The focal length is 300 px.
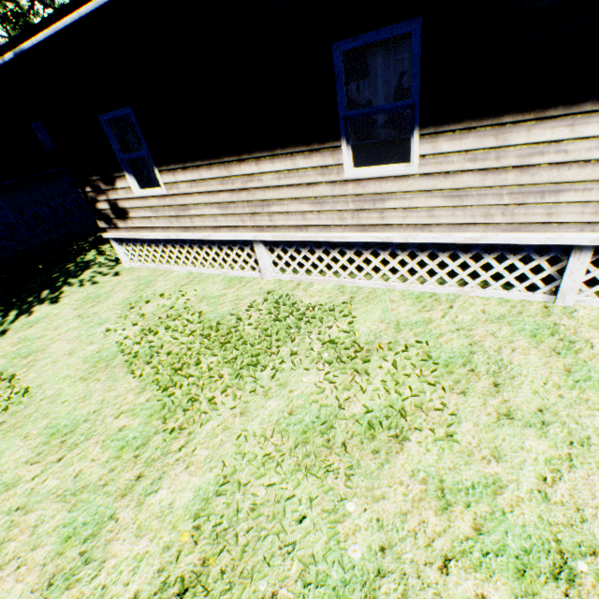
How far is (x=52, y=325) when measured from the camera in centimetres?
662

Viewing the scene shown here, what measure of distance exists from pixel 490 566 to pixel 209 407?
3104 millimetres

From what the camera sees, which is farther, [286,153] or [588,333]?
[286,153]

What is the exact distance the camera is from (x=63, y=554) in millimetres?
2779

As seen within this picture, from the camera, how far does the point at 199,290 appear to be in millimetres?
6695

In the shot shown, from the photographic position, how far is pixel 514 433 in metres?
2.93

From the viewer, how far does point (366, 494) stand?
8.95ft

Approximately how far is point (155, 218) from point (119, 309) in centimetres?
223

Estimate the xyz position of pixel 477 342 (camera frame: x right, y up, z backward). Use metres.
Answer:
(2.37, -0.57, -3.97)

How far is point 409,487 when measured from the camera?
107 inches

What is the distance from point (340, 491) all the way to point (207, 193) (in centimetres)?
543

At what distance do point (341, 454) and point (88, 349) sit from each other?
504 cm

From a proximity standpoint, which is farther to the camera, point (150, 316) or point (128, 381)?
point (150, 316)

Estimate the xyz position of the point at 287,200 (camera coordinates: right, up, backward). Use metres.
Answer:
(-0.20, 1.72, -5.21)

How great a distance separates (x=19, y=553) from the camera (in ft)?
9.37

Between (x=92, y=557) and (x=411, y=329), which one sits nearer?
(x=92, y=557)

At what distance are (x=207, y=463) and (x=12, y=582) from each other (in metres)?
1.82

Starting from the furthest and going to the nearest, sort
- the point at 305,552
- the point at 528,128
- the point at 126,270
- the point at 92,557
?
the point at 126,270
the point at 528,128
the point at 92,557
the point at 305,552

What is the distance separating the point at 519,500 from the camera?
2.48m

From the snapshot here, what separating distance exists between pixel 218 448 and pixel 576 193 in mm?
5071

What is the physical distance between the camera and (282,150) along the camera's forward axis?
4.74m

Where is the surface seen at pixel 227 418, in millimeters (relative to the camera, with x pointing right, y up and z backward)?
(-884, -1473, -3697)

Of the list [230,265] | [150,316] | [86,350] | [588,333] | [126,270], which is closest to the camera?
[588,333]
